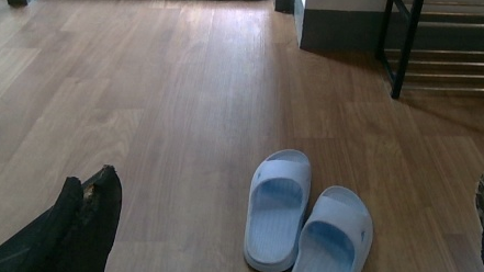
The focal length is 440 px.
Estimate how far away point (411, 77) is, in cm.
104.8
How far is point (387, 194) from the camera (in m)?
0.74
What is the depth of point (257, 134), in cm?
86.3
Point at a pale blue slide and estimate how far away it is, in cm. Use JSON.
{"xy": [279, 197], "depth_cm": 70.0}
